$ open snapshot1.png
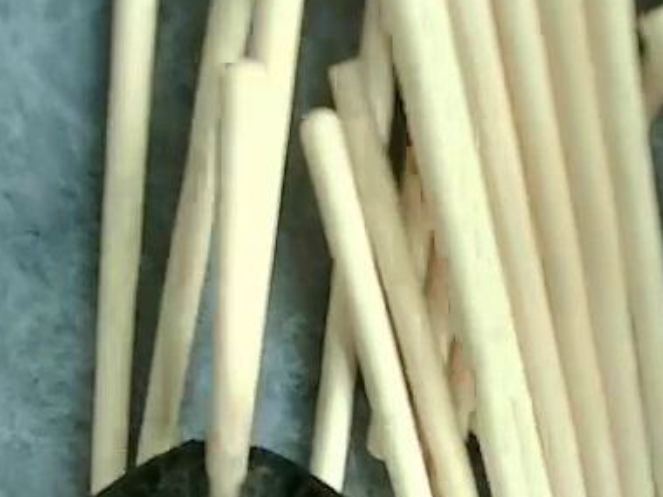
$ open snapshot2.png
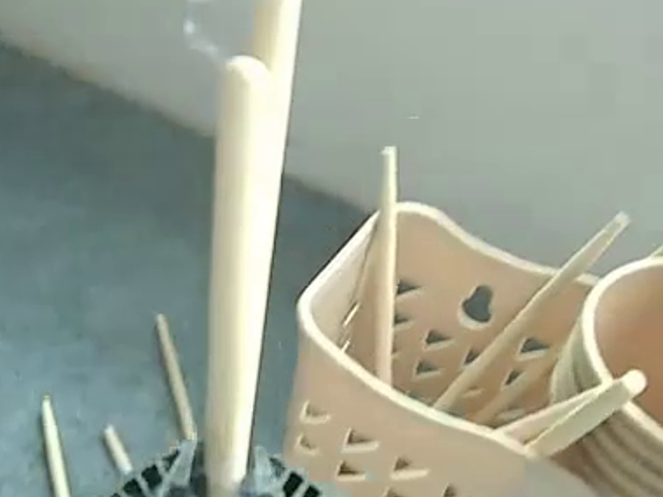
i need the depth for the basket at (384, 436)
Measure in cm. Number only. 22.0
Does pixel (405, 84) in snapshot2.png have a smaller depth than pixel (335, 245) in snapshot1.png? no
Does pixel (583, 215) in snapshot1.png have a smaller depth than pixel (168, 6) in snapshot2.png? yes
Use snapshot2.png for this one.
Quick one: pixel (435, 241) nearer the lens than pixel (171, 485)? no
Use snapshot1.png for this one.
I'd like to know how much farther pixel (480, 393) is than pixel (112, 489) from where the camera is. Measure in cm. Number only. 2.2
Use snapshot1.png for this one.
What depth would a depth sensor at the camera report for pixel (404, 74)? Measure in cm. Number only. 11.2
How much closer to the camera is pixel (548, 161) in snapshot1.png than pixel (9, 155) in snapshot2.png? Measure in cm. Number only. 40.2
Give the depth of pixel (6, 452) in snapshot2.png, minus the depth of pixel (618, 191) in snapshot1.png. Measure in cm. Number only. 22.6
